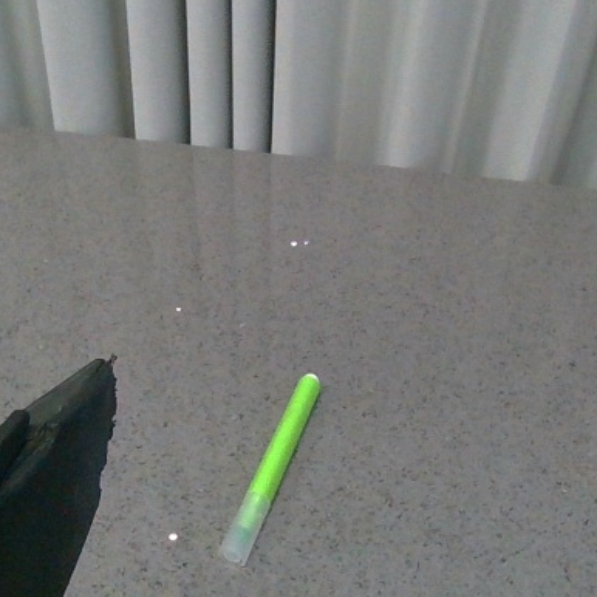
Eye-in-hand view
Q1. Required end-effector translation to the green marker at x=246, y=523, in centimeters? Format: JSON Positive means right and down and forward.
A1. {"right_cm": -4.2, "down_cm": 21.5, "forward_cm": 13.2}

